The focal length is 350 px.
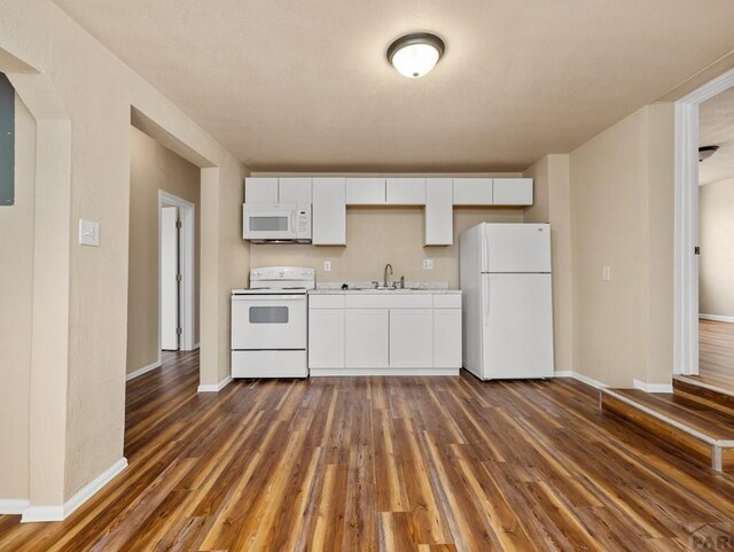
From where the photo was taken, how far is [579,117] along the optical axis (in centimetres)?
290

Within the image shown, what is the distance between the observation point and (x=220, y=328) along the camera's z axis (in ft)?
11.3

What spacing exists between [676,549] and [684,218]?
2.39 m

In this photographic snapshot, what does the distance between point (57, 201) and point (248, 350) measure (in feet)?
7.56

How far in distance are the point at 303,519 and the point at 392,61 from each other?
2409 millimetres

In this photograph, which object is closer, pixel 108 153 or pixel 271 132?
pixel 108 153

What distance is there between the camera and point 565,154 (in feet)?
12.3

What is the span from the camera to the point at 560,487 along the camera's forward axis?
1.77 metres

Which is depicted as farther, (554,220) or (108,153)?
(554,220)

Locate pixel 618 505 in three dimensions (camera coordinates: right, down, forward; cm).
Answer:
(117, 106, 162)

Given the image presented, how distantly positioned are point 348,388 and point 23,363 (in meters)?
2.36

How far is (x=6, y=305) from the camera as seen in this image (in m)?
1.63

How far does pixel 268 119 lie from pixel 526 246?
2.75 m

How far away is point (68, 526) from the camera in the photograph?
1535 mm

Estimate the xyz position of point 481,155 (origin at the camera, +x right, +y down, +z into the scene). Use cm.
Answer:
(122, -129, 374)

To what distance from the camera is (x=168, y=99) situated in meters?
2.53

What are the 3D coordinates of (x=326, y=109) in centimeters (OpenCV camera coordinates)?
(-31, -129, 270)

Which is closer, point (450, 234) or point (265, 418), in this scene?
point (265, 418)

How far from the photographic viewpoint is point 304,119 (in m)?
2.88

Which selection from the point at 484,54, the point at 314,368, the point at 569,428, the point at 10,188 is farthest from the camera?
the point at 314,368

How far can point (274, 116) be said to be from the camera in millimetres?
2816

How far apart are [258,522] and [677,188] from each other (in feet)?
11.8

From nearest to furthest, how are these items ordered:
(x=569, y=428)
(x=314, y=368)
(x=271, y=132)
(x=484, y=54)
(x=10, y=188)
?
(x=10, y=188) < (x=484, y=54) < (x=569, y=428) < (x=271, y=132) < (x=314, y=368)
